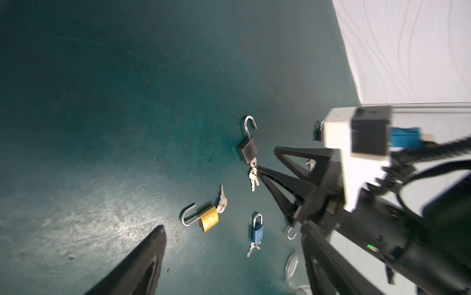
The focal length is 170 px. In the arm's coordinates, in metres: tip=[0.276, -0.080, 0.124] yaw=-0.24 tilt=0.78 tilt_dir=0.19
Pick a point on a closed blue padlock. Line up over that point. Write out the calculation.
Closed blue padlock: at (257, 233)
Going straight down, the gripper lands at: (157, 177)
Error right in the image ~ 0.163 m
Error up in the image ~ -0.142 m
Image right, in the arm's axes = (cos(yaw), sin(yaw)) = (cos(-0.24), sin(-0.24)) = (0.971, -0.238)
Image up, in the arm's axes = (-sin(yaw), cos(yaw)) = (0.238, 0.971)
Move = error right * image right + error up * image up = 0.163 * (0.971, -0.238) + (-0.142) * (0.238, 0.971) = (0.124, -0.177) m
Goal = tip + move = (0.276, -0.080) + (0.124, -0.177) = (0.400, -0.257) m
Distance to move = sqrt(0.124**2 + (-0.177)**2) = 0.216 m
Lined up before the move (within 0.02 m)? 0.216 >= 0.02, so no
